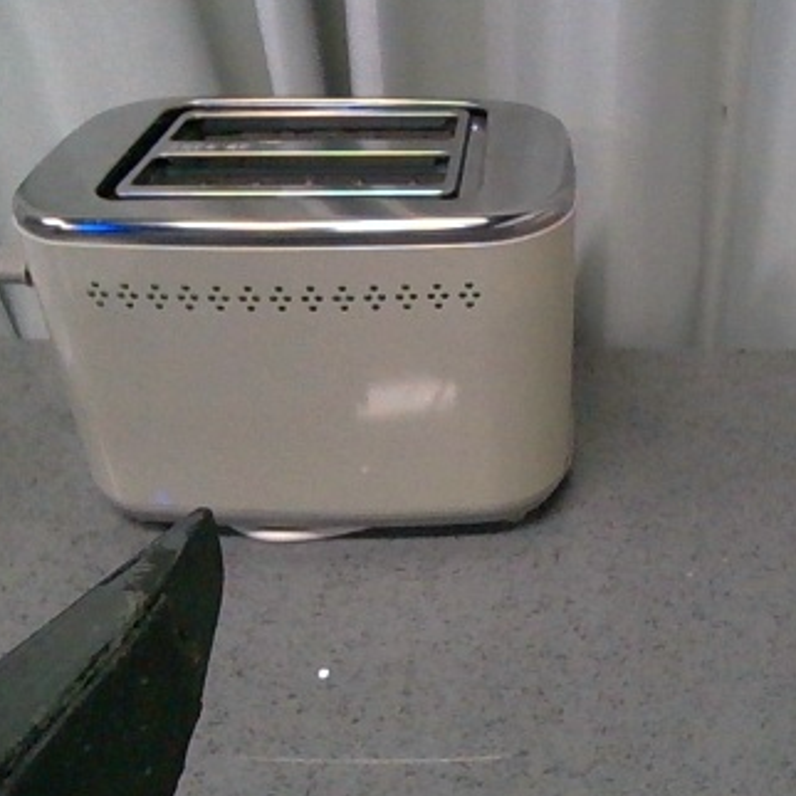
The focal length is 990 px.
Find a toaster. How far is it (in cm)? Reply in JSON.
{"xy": [315, 317], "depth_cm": 42.1}
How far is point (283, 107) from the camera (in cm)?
51.8
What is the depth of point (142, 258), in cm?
40.6
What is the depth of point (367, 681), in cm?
42.2
